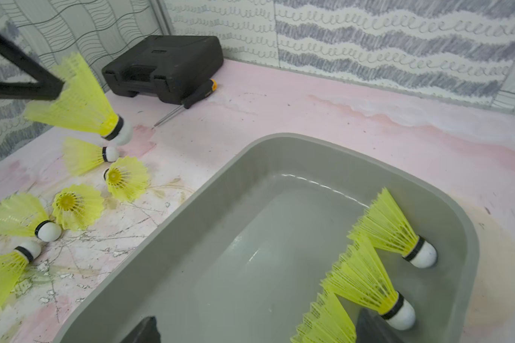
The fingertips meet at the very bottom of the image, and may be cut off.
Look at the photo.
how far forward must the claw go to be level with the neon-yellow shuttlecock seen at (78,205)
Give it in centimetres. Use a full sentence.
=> The neon-yellow shuttlecock seen at (78,205) lies ahead of the gripper tips, along the gripper axis, by 26 centimeters.
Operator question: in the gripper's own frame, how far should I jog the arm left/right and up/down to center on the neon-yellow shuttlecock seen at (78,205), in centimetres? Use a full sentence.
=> To line the gripper up with the neon-yellow shuttlecock seen at (78,205) in its own frame, it should move 27 centimeters left and 11 centimeters down.
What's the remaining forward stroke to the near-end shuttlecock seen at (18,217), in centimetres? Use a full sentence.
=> Ignoring sideways offset, the near-end shuttlecock seen at (18,217) is ahead of the fingertips along the gripper's pointing direction by 23 centimeters.
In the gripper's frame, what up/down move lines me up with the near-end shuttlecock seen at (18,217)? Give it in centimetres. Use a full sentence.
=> The TCP, moving up or down in the end effector's frame to center on the near-end shuttlecock seen at (18,217), needs to go 11 centimeters down.
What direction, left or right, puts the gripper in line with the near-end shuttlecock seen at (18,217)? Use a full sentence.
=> To grasp the near-end shuttlecock seen at (18,217), the jaws have to slide left.
